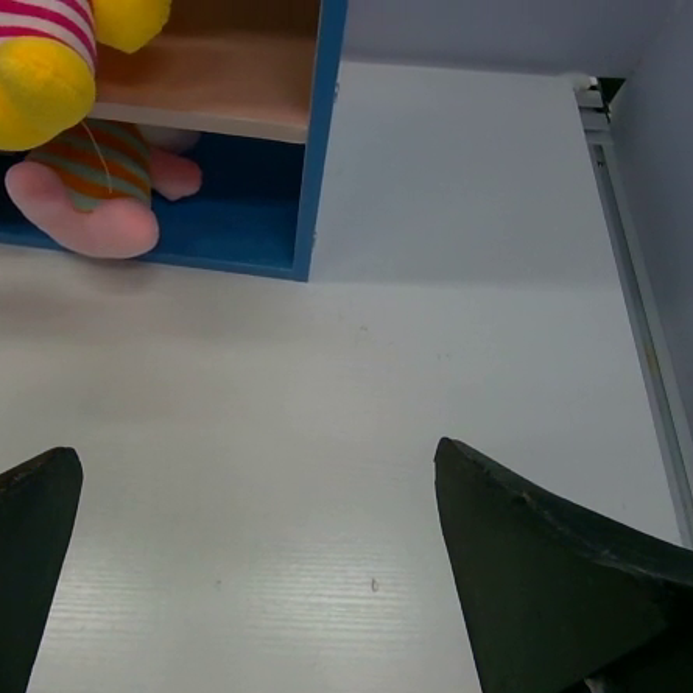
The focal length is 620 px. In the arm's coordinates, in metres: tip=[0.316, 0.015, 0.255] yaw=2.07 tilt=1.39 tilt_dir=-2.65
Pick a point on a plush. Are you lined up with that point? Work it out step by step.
Plush: pixel (19, 97)
Where the gripper would land if lowered straight down: (257, 609)
Gap right in the image ≈ -0.099 m
Gap up in the image ≈ 0.168 m
Image right, in the arm's axes = (cos(yaw), sin(yaw)) = (cos(2.07), sin(2.07)) = (-0.479, 0.878)
Image up, in the arm's axes = (-sin(yaw), cos(yaw)) = (-0.878, -0.479)
Move = gap right × image right + gap up × image up = -0.099 × (-0.479, 0.878) + 0.168 × (-0.878, -0.479) = (-0.100, -0.167) m
Target = tip + move = (0.316, 0.015) + (-0.100, -0.167) = (0.216, -0.152) m
Length of the move = √((-0.100)² + (-0.167)²) = 0.195 m
Lined up (within 0.02 m)? 0.195 ≥ 0.02, so no
